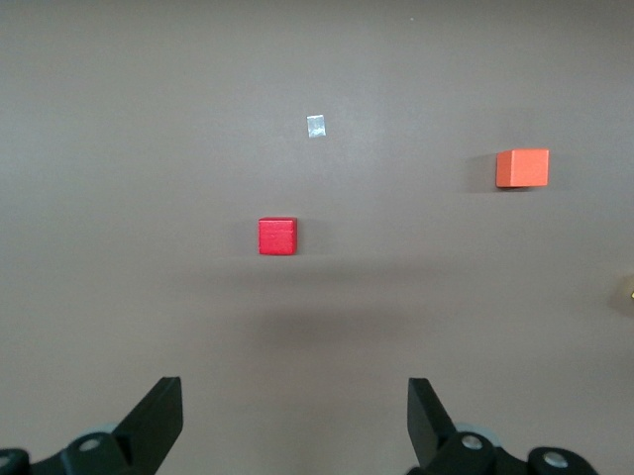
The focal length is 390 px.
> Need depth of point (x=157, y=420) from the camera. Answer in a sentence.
Along the camera's viewing axis, point (x=157, y=420) is 128 millimetres out.
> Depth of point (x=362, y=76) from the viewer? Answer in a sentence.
Along the camera's viewing axis, point (x=362, y=76) is 541 millimetres out.
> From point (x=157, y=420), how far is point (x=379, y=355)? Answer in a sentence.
The vector from point (x=157, y=420) to point (x=379, y=355) has a length of 509 millimetres.
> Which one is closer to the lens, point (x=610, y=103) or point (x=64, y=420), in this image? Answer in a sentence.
Point (x=610, y=103) and point (x=64, y=420) differ in depth, and the closer of them is point (x=610, y=103).
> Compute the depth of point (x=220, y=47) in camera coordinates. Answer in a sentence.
The distance from the camera to point (x=220, y=47) is 540 millimetres.
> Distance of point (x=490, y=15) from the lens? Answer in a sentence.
Point (x=490, y=15) sits 524 millimetres from the camera.
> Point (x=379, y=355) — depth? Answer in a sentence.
From the lens, point (x=379, y=355) is about 600 millimetres away.
